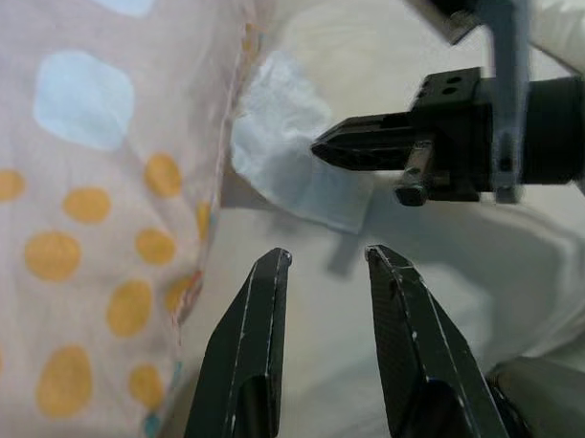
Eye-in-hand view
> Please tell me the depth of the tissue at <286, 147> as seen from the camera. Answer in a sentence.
The depth is 257 mm.
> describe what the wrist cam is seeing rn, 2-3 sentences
Two dark gripper fingers reach in from the bottom edge over a pale, sheet-like surface. A crumpled white tissue or cloth lies near the top centre, with another dark gripper reaching in from the right. Fabric with orange and light blue spots covers the left side.
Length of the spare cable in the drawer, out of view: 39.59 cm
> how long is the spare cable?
39.59 cm
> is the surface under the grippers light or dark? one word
Light
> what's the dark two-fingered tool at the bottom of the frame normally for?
It's a gripper, used for grasping and picking up objects.
